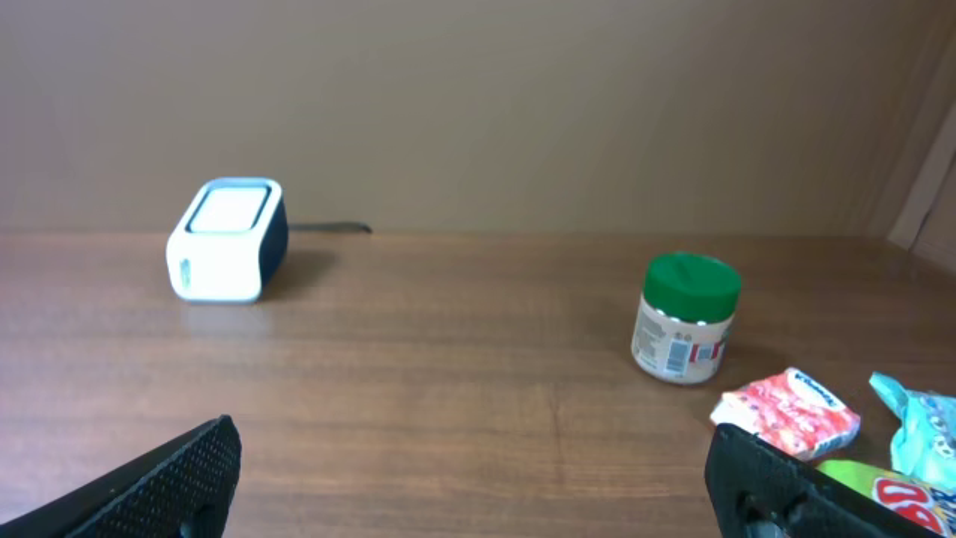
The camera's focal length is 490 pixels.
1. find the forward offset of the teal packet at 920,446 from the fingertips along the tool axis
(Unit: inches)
5.9 in.
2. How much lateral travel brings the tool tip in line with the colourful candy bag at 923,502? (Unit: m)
Right 0.232 m.
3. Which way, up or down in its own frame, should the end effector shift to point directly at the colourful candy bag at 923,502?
Down.
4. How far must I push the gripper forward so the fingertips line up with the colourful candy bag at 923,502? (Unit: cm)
10.6 cm.
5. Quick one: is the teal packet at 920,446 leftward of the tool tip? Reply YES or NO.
NO.
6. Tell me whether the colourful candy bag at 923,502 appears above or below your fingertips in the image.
Below.
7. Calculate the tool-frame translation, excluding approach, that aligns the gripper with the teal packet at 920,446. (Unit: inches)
Right 10.6 in, then down 5.8 in.
